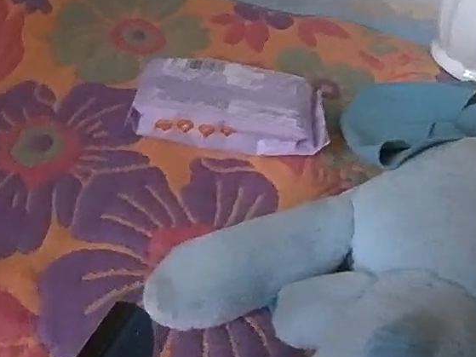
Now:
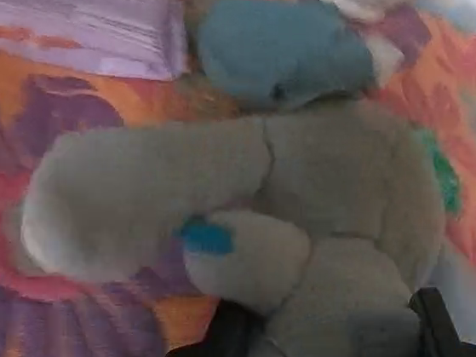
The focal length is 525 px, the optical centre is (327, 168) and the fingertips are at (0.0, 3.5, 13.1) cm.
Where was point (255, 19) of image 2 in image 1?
[393, 100]
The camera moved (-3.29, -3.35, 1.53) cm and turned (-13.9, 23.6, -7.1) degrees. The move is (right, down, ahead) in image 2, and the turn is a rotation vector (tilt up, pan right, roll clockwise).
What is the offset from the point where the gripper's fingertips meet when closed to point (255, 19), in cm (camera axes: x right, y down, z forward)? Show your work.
Match in image 1: (393, 100)
Lens distortion: small
With the camera's turn undone = (393, 100) rotated by (13.9, -23.6, 7.1) degrees = (186, -47)
Parallax in x = 186 - 255 = -69 px
Pixels from centre = 186 - 327 = -141 px
Depth = (focal length · move right - pixels from centre · move ahead) / parallax = (525 · (-3.29) - (-141) · 1.53) / (-69) = (-1727.25 - (-215.73)) / (-69) = -1511.52 / (-69) = 21.9 cm
Right of the camera ≈ -3.1 cm
Down from the camera ≈ -6.4 cm
Offset = (right, down, depth) - fingertips = (-3.1, -6.4, 21.9) - (0.0, 3.5, 13.1) = (-3.1, -9.9, 8.8) cm
If I closed now, would that point be between the fingertips? no
